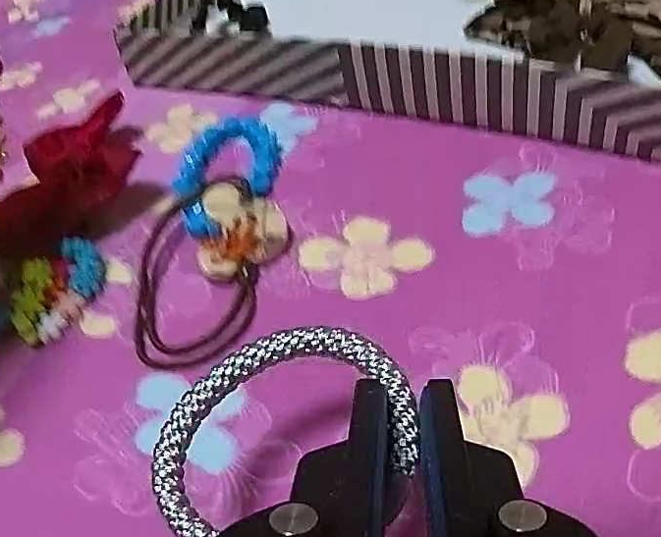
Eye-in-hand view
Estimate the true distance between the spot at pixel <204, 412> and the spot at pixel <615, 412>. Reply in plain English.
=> I get 113 mm.
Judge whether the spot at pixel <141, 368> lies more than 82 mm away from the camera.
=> Yes
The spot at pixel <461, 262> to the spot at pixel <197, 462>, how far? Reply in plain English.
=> About 109 mm apart.
